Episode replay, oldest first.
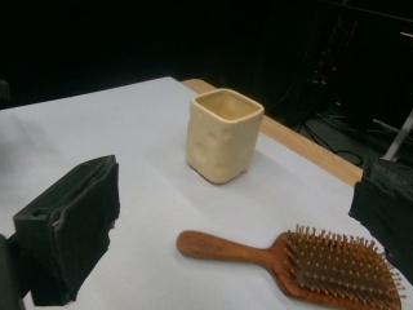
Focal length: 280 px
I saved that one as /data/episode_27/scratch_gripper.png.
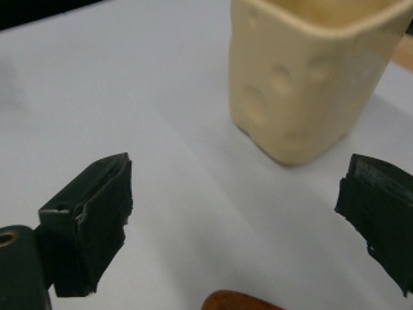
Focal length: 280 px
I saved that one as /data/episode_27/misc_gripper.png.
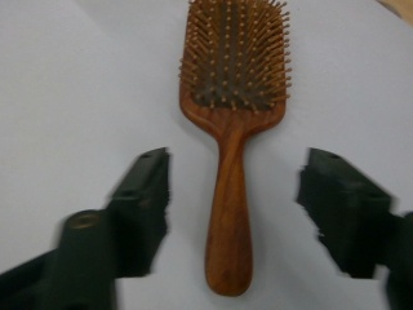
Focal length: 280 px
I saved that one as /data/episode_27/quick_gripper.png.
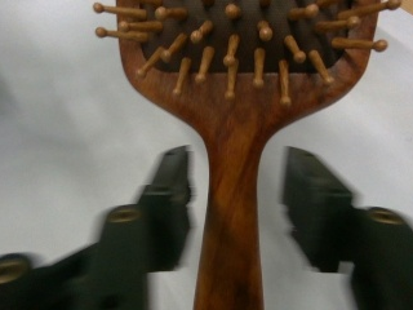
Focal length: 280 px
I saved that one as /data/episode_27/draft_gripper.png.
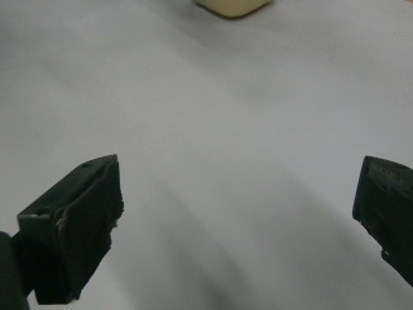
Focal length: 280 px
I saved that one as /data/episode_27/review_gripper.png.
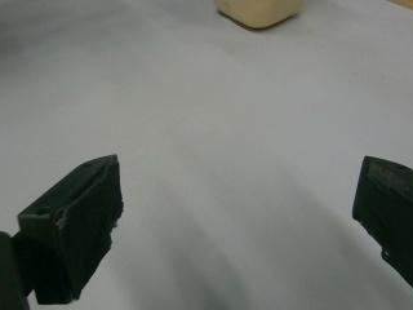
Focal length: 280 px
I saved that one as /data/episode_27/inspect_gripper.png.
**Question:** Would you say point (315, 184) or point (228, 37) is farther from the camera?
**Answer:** point (228, 37)

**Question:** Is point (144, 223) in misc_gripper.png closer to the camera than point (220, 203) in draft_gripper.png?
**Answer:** no

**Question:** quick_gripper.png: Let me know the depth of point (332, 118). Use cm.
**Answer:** 22.8 centimetres

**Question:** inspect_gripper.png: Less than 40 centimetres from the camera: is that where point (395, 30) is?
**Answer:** yes

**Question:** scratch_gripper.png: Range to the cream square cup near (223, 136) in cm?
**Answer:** 35.5 centimetres

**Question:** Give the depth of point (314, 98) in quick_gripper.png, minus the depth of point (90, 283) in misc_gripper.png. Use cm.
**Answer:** 16.5 centimetres

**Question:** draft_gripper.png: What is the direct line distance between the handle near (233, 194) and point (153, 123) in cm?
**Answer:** 17.4 centimetres

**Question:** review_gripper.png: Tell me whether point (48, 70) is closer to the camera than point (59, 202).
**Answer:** no

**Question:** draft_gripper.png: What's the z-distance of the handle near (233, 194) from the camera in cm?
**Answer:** 8.3 centimetres

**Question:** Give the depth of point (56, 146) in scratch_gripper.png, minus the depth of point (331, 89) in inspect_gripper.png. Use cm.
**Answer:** 19.9 centimetres

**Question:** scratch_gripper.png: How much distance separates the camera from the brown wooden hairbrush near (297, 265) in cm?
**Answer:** 29.5 centimetres

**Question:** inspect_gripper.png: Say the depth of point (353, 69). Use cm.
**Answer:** 26.2 centimetres

